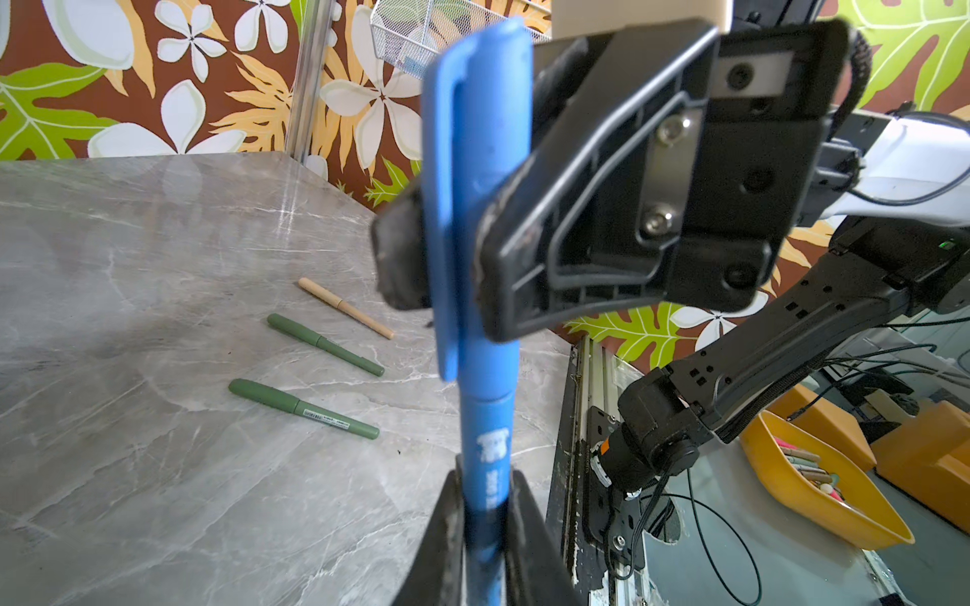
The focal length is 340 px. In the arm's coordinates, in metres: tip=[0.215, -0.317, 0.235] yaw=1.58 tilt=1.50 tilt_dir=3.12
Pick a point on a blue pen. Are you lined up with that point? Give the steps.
Blue pen: pixel (486, 446)
Where the gripper would land if lowered vertically: below the picture
Gap right in the picture: about -0.012 m
Gap up in the picture: about -0.009 m, ignoring height (the point only appears above the landing spot because of the viewpoint)
Picture right, in the arm's axes = (cos(yaw), sin(yaw)) = (cos(1.58), sin(1.58)) = (-0.009, 1.000)
Picture up, in the arm's axes = (-sin(yaw), cos(yaw)) = (-1.000, -0.009)
Move = gap right * picture right + gap up * picture up = -0.012 * (-0.009, 1.000) + (-0.009) * (-1.000, -0.009) = (0.009, -0.012) m
Target = tip + move = (0.215, -0.317) + (0.009, -0.012) = (0.224, -0.329) m
Distance to move = sqrt(0.009^2 + (-0.012)^2) = 0.015 m
Lined up (within 0.02 m)? 0.015 < 0.02, so yes
